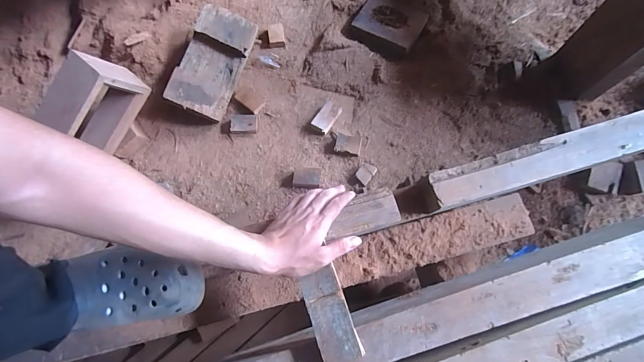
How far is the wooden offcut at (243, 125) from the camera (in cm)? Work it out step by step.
Edge pixels: (229, 124), (257, 124)
Actual span ~ 7.7 cm
Apparent span = 257 - 229 = 28 px
Focal length ~ 340 px
Depth = focal length * actual span / apparent span = 340 * 7.7 / 28 = 93.5 cm
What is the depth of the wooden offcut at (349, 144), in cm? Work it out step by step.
Edge pixels: (335, 142), (360, 146)
Actual span ~ 6.8 cm
Apparent span = sqrt((360 - 335)**2 + (146 - 142)**2) = 25 px
Depth = focal length * actual span / apparent span = 340 * 6.8 / 25 = 92.5 cm
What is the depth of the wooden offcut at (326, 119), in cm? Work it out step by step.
Edge pixels: (335, 103), (316, 130)
Actual span ~ 9.0 cm
Apparent span = sqrt((335 - 316)**2 + (130 - 103)**2) = 33 px
Depth = focal length * actual span / apparent span = 340 * 9.0 / 33 = 92.7 cm
